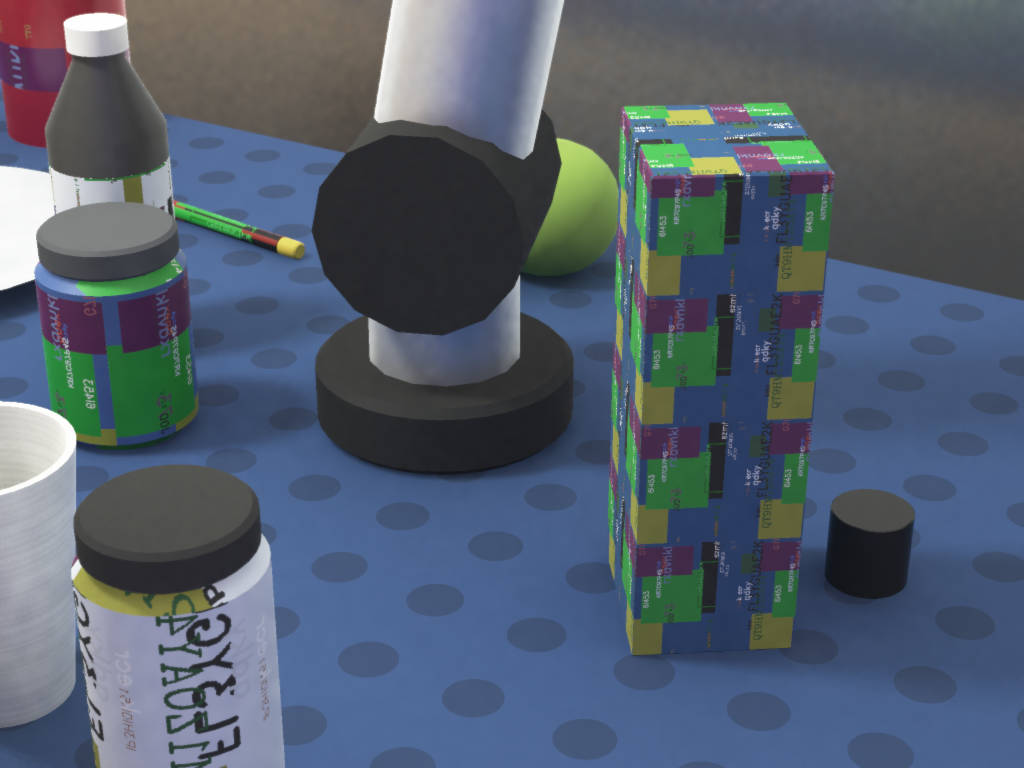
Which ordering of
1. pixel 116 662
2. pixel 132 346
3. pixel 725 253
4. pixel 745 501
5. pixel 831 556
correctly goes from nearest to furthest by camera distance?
pixel 116 662 → pixel 725 253 → pixel 745 501 → pixel 831 556 → pixel 132 346

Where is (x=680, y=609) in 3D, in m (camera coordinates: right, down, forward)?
(0.066, 0.088, 0.710)

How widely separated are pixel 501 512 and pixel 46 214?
0.432 m

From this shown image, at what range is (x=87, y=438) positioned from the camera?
858 millimetres

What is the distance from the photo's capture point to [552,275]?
3.400ft

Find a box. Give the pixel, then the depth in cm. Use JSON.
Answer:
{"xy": [714, 372], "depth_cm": 66.4}

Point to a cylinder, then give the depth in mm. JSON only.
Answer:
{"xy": [869, 543], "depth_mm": 743}

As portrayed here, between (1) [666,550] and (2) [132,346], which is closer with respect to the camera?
(1) [666,550]

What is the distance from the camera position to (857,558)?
748 millimetres

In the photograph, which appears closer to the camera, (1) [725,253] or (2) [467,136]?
(1) [725,253]

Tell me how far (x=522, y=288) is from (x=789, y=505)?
36.9 cm

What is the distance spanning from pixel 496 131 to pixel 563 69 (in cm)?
68.2

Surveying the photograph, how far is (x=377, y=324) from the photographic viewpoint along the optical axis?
85.4 centimetres

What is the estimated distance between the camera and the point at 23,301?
3.332ft

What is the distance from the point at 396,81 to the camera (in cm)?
79.6

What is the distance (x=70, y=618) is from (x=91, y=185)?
289mm

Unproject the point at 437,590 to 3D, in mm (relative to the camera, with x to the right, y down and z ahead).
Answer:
(-31, 86, 760)

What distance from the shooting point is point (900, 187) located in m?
1.351

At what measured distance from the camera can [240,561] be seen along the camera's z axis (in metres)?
0.563
